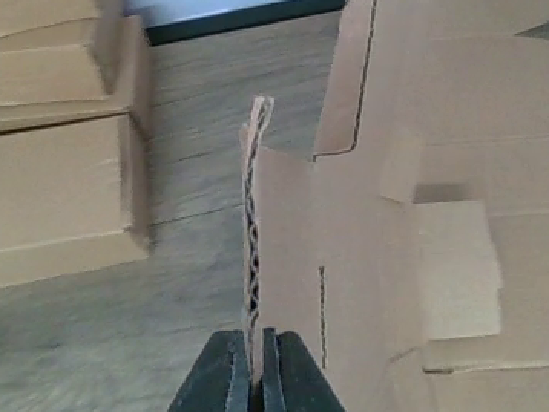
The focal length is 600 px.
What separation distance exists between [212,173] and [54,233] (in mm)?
128

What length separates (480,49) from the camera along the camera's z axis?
0.489 meters

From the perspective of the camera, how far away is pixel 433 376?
39.0 cm

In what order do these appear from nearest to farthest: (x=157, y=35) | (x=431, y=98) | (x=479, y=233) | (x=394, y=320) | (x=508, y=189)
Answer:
(x=394, y=320) < (x=479, y=233) < (x=508, y=189) < (x=431, y=98) < (x=157, y=35)

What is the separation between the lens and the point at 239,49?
510 mm

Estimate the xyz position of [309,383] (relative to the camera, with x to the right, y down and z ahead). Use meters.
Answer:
(0.004, 0.022, 0.077)

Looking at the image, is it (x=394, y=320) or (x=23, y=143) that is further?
(x=23, y=143)

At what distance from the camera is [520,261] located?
0.419 m

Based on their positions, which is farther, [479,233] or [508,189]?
[508,189]

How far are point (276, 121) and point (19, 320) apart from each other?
0.241 metres

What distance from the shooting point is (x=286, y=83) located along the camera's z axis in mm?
493

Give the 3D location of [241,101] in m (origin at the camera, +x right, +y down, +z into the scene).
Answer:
(-0.027, -0.086, 0.487)

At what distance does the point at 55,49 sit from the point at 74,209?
10.8 centimetres

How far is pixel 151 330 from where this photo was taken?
41.3 centimetres

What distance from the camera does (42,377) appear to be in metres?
0.403

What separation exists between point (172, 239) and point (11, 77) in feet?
0.534

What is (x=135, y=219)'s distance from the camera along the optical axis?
40.2cm

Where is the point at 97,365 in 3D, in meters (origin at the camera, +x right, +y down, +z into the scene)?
(-0.119, 0.106, 0.405)

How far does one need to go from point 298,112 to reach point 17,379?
0.282m

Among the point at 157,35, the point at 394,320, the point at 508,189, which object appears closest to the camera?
the point at 394,320

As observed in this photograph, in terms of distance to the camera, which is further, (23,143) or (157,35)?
(157,35)

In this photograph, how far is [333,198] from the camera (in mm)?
145

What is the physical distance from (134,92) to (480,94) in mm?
268
